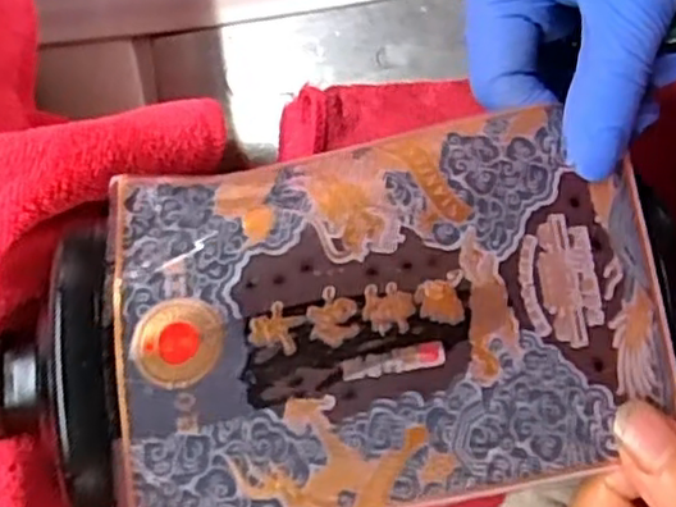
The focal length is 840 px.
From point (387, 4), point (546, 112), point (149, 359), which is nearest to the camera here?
point (149, 359)

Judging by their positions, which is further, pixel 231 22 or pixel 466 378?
pixel 231 22

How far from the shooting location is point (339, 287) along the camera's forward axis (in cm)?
21.3

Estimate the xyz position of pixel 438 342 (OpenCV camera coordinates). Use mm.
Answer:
(26, 22, 216)

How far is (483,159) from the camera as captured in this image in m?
0.221

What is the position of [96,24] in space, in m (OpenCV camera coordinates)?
(-0.106, -0.102, 0.376)

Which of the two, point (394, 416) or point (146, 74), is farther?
point (146, 74)

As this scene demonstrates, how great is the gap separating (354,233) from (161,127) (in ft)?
0.308

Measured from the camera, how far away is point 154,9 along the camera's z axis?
37.7 centimetres

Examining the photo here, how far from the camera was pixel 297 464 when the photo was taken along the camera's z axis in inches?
8.25

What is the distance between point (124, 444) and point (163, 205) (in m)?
0.058

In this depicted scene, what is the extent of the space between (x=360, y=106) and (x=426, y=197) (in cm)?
11.2

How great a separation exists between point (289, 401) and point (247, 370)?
0.041 ft

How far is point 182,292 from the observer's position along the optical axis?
0.683 feet

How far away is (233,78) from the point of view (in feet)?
1.220

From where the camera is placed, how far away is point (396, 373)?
214 millimetres

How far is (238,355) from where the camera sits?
0.683 ft

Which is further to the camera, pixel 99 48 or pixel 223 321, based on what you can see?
pixel 99 48

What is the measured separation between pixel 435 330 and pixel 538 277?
3.1cm

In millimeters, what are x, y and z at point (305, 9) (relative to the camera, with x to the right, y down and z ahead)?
(-15, -110, 371)

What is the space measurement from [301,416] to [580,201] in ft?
0.299

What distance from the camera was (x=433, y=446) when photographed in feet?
0.701

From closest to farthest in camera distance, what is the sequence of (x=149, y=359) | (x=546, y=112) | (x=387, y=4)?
(x=149, y=359)
(x=546, y=112)
(x=387, y=4)
